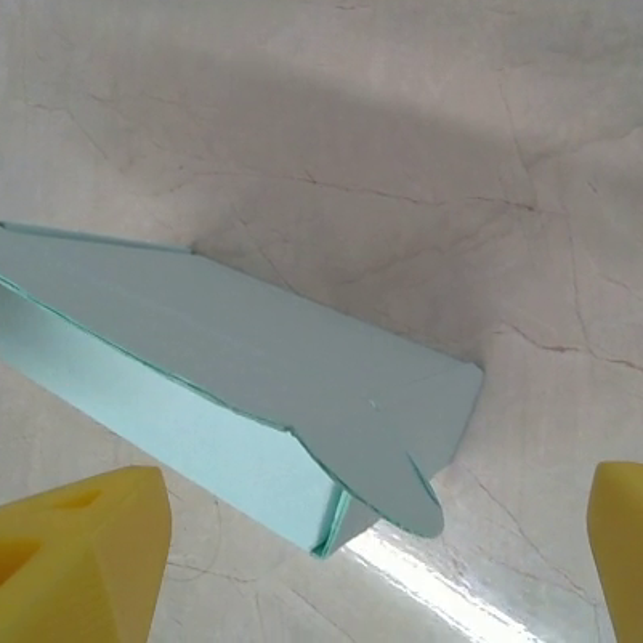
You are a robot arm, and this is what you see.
With the gripper as reference, the paper box at 315,419 sits to the left.
The fingertips would draw level with the paper box at 315,419 after a forward move of 0.036 metres.
